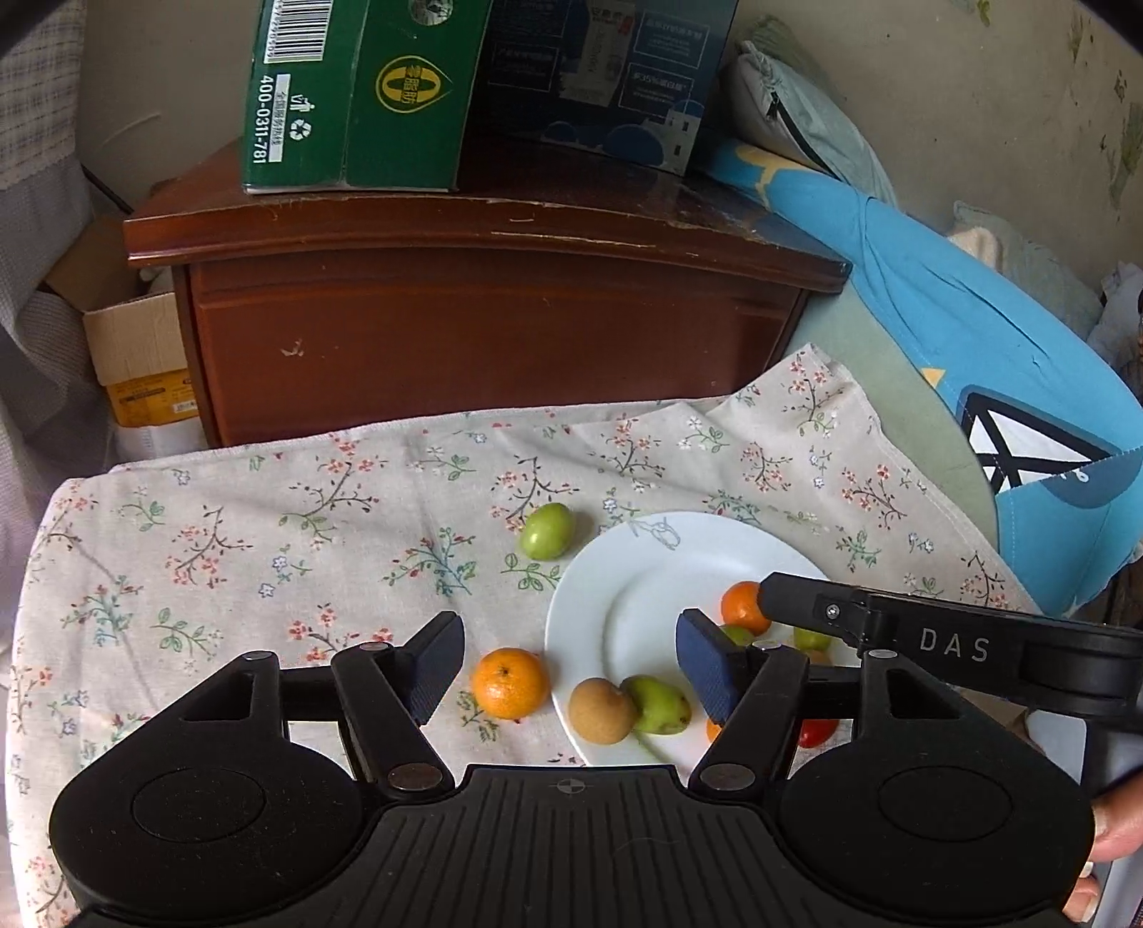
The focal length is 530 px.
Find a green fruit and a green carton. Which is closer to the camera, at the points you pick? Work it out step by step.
Green fruit: pixel (546, 531), depth ≈ 29.8 cm
Green carton: pixel (351, 92), depth ≈ 18.0 cm
Comparison: 18.0 < 29.8
Closer: green carton
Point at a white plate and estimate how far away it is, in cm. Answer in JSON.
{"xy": [644, 572], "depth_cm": 30.4}
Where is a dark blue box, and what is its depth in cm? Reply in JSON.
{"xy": [599, 79], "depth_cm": 39.4}
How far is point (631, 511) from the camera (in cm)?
34.0
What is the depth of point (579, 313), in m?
0.333
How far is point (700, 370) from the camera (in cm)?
41.1
